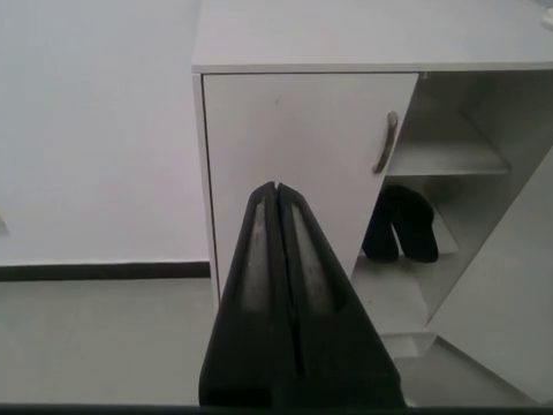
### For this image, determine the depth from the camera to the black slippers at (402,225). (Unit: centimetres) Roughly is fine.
74 cm.

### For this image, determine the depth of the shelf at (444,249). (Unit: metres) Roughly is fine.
0.73 m.

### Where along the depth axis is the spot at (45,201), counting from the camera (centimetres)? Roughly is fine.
77 cm.

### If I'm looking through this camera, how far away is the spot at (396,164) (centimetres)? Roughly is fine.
56 cm.

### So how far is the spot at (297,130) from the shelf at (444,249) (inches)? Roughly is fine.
18 in.

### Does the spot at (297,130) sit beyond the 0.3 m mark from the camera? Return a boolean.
True

